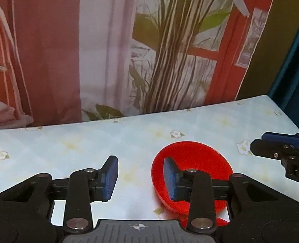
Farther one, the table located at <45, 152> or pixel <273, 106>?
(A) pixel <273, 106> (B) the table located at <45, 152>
(A)
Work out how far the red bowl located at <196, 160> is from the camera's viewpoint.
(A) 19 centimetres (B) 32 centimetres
(B)
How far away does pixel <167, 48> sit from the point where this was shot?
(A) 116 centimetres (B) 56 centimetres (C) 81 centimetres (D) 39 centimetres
(D)
